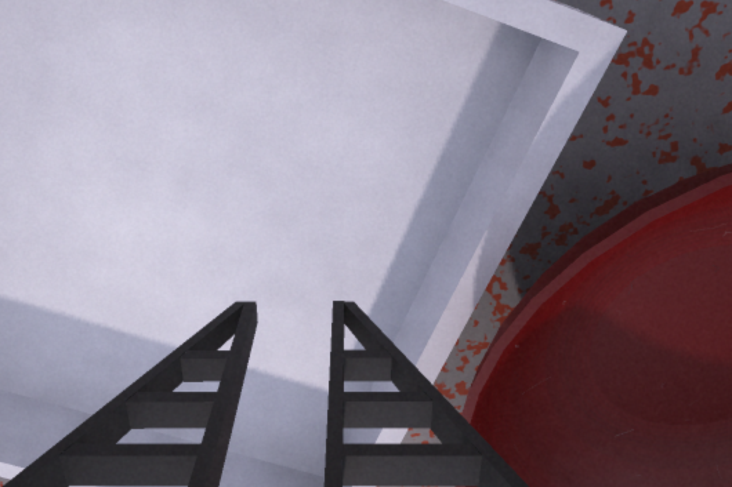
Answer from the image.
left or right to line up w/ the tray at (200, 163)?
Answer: Left
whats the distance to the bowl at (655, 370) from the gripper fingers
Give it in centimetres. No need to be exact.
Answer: 17 cm
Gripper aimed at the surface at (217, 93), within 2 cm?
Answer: No
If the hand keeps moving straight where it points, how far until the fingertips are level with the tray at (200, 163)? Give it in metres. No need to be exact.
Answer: 0.09 m
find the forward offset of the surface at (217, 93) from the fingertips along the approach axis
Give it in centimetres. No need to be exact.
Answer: 8 cm
